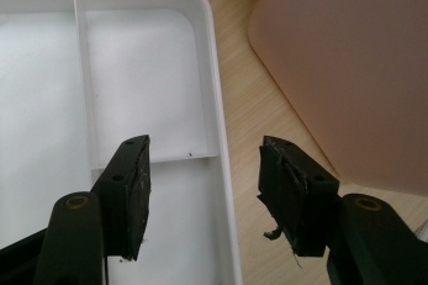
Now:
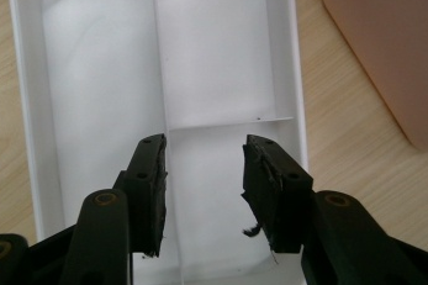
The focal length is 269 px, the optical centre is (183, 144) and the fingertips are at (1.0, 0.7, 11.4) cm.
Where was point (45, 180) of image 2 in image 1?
out of view
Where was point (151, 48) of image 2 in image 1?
[80, 85]
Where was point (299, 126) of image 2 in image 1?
[223, 164]
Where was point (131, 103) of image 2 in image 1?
[59, 141]
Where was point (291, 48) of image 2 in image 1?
[214, 88]
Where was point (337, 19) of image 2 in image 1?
[262, 58]
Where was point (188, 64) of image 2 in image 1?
[118, 102]
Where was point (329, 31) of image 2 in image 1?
[257, 69]
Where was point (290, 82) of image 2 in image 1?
[215, 120]
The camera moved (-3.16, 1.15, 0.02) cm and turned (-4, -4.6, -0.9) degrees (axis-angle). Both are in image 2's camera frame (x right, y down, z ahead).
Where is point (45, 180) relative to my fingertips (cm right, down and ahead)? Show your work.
In image 1: out of view, so can't triangulate
Depth ≈ 16.2 cm
Right of the camera = (x - centre x) * depth / focal length = (45 - 183) * 16.2 / 269 = -8.3 cm
Down from the camera = (y - centre y) * depth / focal length = (180 - 144) * 16.2 / 269 = 2.2 cm
From the fingertips = (right, down, depth) - fingertips = (-8.3, 2.2, 16.2) - (1.0, 0.7, 11.4) = (-9.3, 1.5, 4.8) cm
Between the fingers? no
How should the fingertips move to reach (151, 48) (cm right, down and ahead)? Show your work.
In image 1: (80, 85)
Lens distortion: small
Corrected for the turn = (80, 85) rotated by (4, 4.6, 0.9) degrees = (104, 65)
Shift in x = 104 - 151 = -47 px
Pixels from centre = 104 - 183 = -79 px
Depth = (focal length * move right - pixels from centre * move ahead) / shift = (269 * (-3.16) - (-79) * 0.02) / (-47) = (-850.04 - (-1.58)) / (-47) = -848.46 / (-47) = 18.1 cm
Right of the camera = (x - centre x) * depth / focal length = (151 - 183) * 18.1 / 269 = -2.2 cm
Down from the camera = (y - centre y) * depth / focal length = (48 - 144) * 18.1 / 269 = -6.5 cm
From the fingertips = (right, down, depth) - fingertips = (-2.2, -6.5, 18.1) - (1.0, 0.7, 11.4) = (-3.2, -7.2, 6.7) cm
Between the fingers? no
